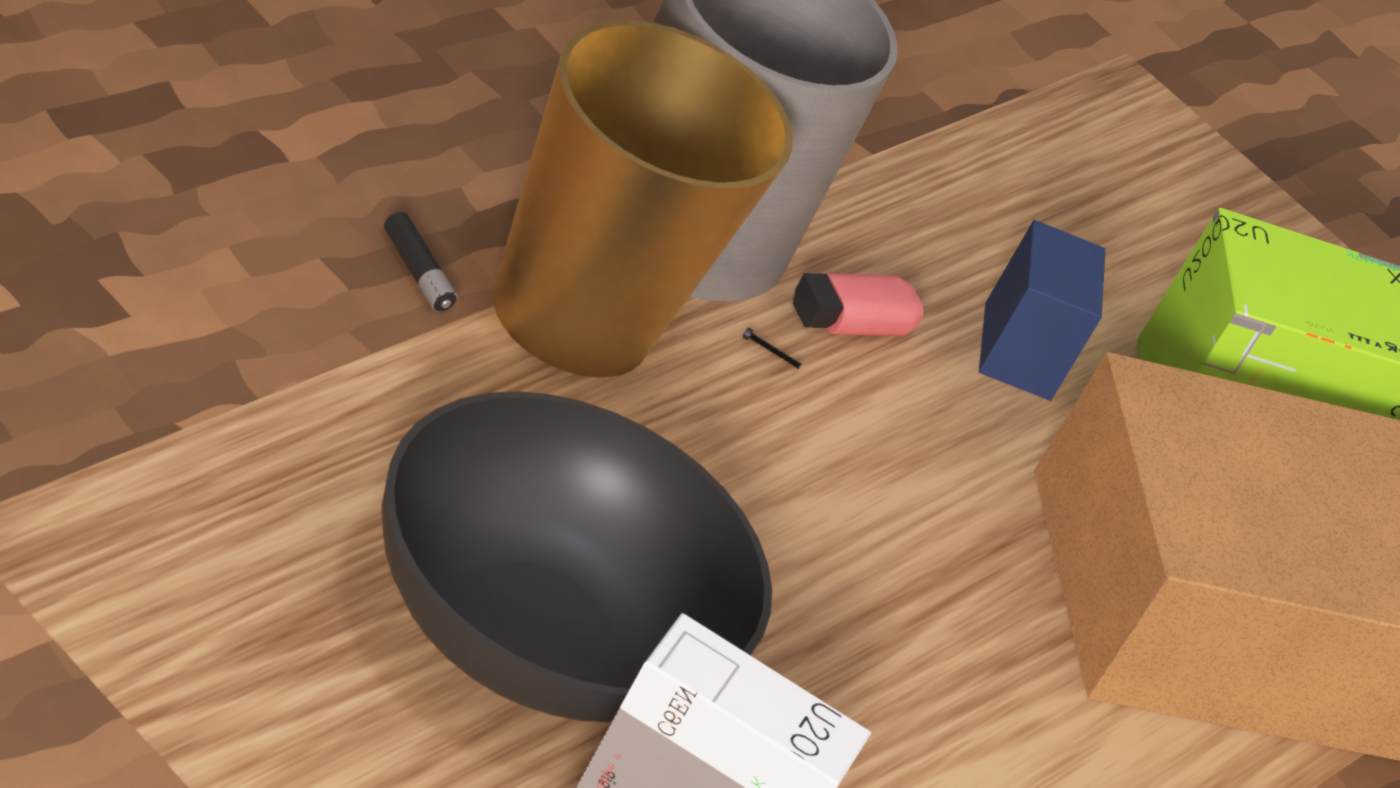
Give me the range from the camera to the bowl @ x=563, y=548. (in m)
1.33 meters.

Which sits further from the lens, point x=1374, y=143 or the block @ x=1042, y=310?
Point x=1374, y=143 lies farther out.

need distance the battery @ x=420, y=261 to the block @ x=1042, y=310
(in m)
roughly 0.25 meters

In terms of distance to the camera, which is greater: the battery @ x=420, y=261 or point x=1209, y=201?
My answer is point x=1209, y=201.

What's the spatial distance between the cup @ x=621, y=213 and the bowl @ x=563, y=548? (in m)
Around 0.12 meters.

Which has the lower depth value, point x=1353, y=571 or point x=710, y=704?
That would be point x=710, y=704.

